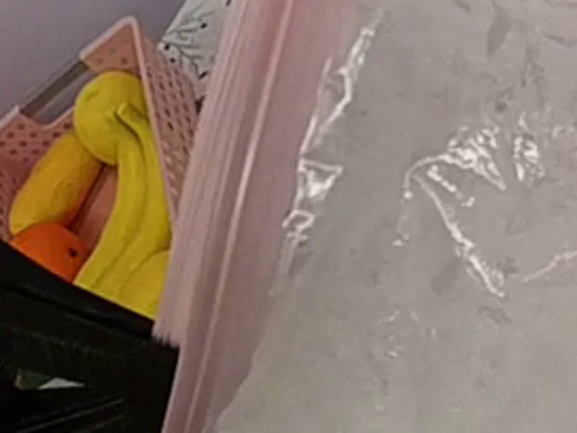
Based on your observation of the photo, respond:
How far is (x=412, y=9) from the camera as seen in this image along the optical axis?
1.717 feet

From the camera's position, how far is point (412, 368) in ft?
1.344

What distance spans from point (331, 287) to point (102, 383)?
13.42 inches

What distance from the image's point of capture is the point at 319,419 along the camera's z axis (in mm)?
429

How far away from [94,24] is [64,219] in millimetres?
218

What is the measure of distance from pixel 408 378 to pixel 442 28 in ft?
0.816

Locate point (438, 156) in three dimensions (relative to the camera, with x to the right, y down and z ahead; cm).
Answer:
(9.7, -3.9, 45.9)

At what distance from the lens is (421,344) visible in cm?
41.4

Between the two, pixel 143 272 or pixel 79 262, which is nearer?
pixel 143 272

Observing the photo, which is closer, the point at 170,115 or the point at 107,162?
the point at 170,115

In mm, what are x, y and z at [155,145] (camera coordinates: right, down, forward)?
(-98, -53, 529)

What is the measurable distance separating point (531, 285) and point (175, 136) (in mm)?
276

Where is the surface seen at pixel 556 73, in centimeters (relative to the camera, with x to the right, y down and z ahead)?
(17.2, -9.0, 43.5)

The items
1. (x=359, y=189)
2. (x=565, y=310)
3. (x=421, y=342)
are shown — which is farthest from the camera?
(x=359, y=189)

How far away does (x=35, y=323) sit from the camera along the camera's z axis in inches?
5.00

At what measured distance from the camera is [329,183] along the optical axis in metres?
0.500

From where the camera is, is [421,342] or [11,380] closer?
[11,380]

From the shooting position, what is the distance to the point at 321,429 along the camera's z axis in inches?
16.72

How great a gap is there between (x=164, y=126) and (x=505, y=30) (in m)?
0.250

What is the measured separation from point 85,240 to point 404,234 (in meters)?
0.294

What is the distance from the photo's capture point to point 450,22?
0.499 metres

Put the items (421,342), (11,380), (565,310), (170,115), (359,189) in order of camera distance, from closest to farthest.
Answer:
(11,380)
(565,310)
(421,342)
(359,189)
(170,115)

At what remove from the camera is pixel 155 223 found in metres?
0.526
